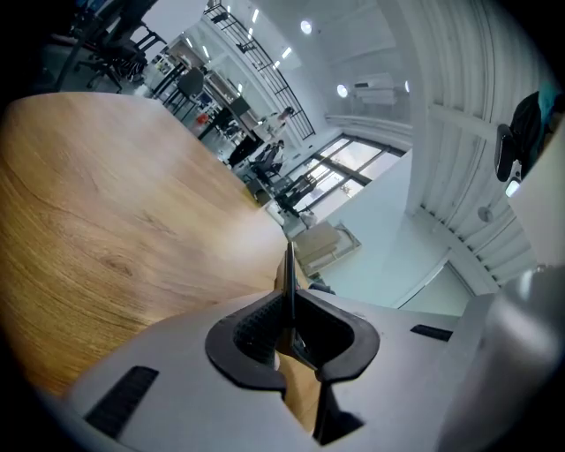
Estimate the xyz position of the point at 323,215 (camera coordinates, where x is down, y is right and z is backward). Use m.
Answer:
(-0.236, 1.035, -3.568)

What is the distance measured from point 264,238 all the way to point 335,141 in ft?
20.568

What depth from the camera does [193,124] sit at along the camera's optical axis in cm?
244.2

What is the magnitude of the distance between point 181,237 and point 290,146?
6.564 m

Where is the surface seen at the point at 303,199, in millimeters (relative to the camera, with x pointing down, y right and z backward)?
(-821, 567, -4242)

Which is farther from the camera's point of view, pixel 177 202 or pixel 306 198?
pixel 306 198

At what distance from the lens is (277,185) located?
488.3 centimetres

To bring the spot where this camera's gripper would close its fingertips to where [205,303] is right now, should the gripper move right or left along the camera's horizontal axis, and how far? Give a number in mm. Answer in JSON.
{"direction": "left", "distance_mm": 121}

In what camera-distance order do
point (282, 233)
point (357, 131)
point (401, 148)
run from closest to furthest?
point (282, 233) < point (401, 148) < point (357, 131)

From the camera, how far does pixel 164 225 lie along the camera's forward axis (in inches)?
6.72

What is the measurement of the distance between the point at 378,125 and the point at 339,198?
313.6 cm

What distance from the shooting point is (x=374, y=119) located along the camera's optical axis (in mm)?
3329

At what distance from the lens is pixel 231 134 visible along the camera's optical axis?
17.118 feet

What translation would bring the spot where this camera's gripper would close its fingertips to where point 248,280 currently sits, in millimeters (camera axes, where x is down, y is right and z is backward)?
(70, -90, -166)

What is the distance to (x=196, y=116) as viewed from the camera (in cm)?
251.8

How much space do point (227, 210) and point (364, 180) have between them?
3945 mm

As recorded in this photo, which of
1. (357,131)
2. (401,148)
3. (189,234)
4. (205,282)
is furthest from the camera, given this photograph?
(357,131)

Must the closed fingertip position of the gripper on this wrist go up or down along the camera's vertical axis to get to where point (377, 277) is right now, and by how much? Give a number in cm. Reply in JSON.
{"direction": "down", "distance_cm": 85.7}

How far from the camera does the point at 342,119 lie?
4.613 metres

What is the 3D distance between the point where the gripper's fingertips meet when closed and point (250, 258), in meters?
0.255

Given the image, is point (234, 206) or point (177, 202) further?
point (234, 206)

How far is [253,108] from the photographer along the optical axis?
14.402ft

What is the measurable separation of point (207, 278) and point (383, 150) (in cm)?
543.4

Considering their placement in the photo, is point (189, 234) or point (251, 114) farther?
point (251, 114)

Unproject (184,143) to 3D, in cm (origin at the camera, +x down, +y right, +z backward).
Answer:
(-31.0, -38.4, -39.2)

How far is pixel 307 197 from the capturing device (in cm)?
418.5

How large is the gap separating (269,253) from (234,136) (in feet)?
22.737
